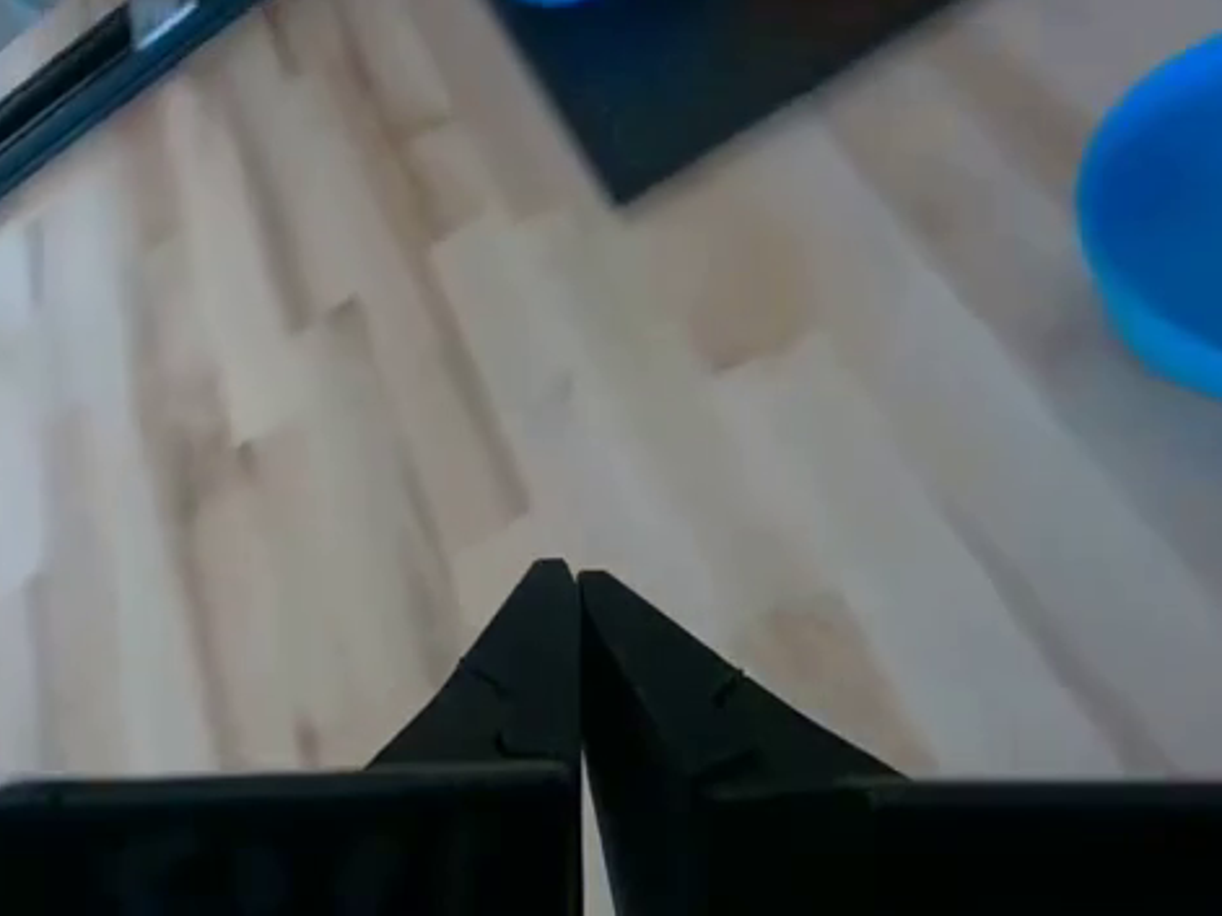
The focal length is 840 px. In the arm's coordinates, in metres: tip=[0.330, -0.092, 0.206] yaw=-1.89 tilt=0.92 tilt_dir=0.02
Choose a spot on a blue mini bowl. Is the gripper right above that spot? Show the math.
Blue mini bowl: pixel (1207, 162)
Spot straight below the gripper: (791, 789)
Gap right in the picture: about 0.164 m
Gap up in the picture: about 0.176 m
Picture right, in the arm's axes = (cos(yaw), sin(yaw)) = (cos(-1.89), sin(-1.89)) = (-0.314, -0.949)
Picture up, in the arm's axes = (-sin(yaw), cos(yaw)) = (0.949, -0.314)
Move = gap right * picture right + gap up * picture up = 0.164 * (-0.314, -0.949) + 0.176 * (0.949, -0.314) = (0.116, -0.211) m
Goal = tip + move = (0.330, -0.092) + (0.116, -0.211) = (0.446, -0.303) m
Distance to move = sqrt(0.116^2 + (-0.211)^2) = 0.241 m
Lined up (within 0.02 m)? 0.241 >= 0.02, so no
